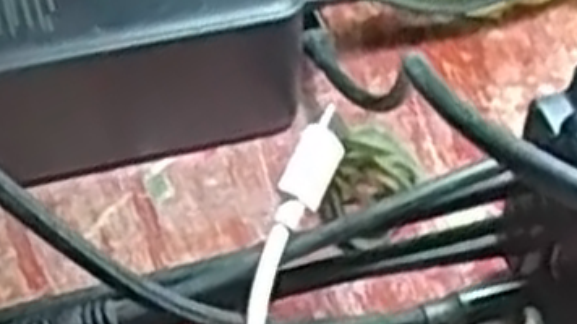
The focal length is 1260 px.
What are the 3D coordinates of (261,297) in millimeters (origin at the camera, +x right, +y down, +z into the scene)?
(-6, 31, 291)

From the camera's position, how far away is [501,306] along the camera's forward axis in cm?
32.0

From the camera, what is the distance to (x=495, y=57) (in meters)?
0.414

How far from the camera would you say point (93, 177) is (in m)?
0.375

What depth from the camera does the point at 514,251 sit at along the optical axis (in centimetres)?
32.7

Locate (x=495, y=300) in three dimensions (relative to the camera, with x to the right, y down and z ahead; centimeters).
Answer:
(5.2, 3.4, 31.7)

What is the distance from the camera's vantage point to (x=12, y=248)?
353mm

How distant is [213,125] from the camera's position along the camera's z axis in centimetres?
37.8

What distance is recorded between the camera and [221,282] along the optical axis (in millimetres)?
296

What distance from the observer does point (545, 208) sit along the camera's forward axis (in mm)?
318

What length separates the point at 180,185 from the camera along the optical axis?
372 millimetres
